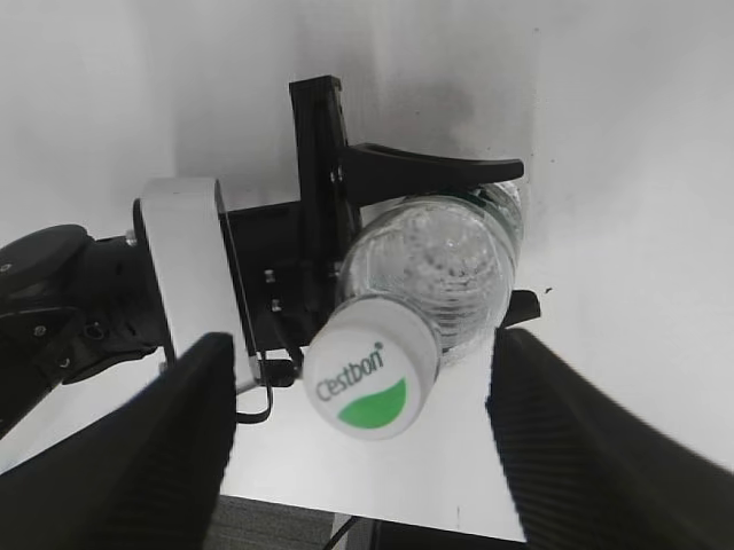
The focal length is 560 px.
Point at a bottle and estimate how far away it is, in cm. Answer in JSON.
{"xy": [427, 277], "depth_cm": 18.3}
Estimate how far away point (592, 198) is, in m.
0.270
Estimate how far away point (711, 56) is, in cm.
23.7
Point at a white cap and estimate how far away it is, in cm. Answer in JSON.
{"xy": [371, 366], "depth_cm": 13.3}
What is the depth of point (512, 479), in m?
0.108
